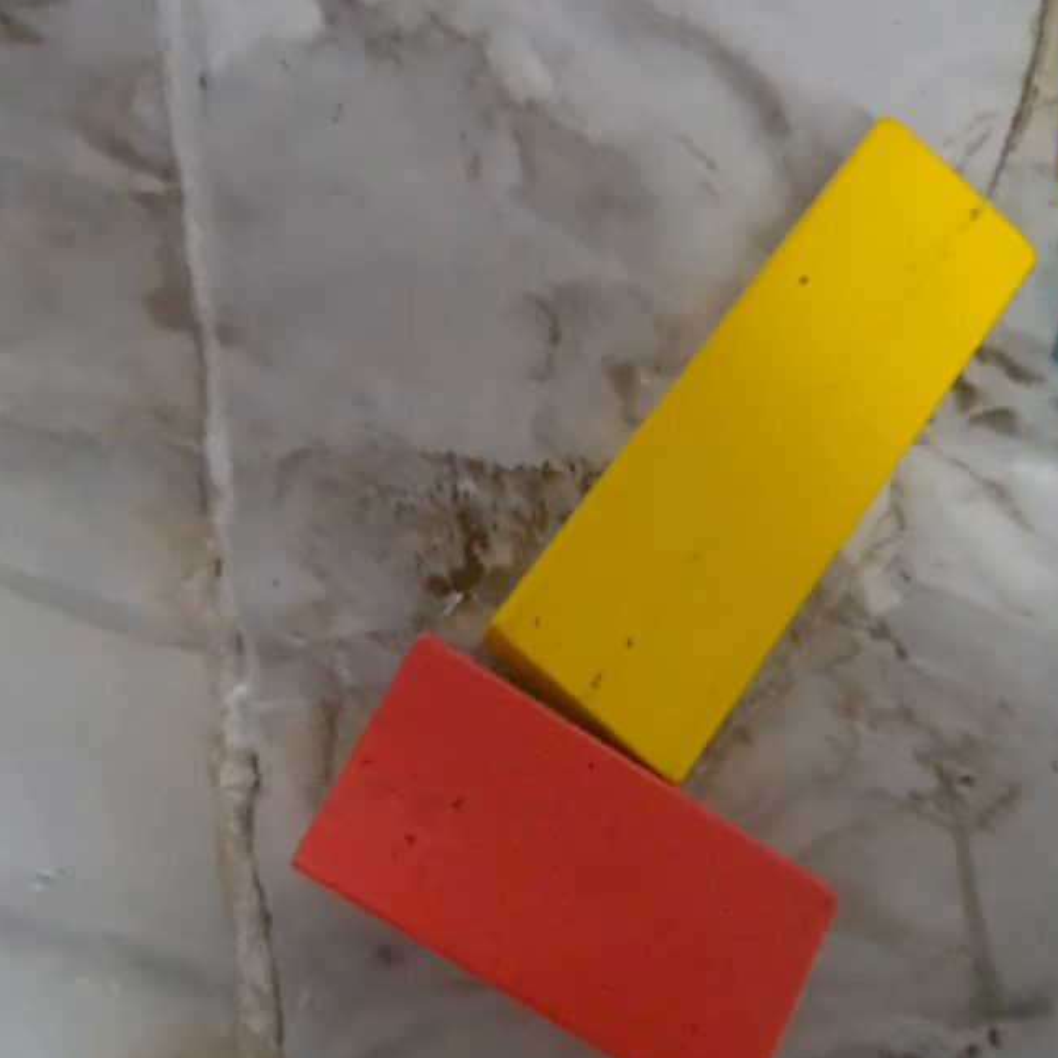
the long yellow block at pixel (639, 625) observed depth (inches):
5.4
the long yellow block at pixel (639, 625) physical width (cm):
3.0
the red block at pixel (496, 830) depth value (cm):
12.9
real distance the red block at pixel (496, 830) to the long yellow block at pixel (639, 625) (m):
0.029
